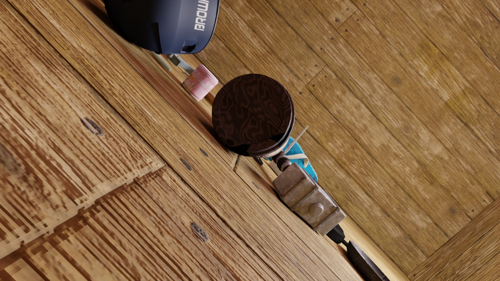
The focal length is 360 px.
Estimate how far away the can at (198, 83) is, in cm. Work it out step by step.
Edges: (210, 72), (189, 93)
Actual size ≈ 8.0 cm
Apparent size = sqrt((210 - 189)^2 + (93 - 72)^2) = 30 px
Distance from the camera = focal length * actual size / apparent size = 360 * 8.0 / 30 = 96.0 cm
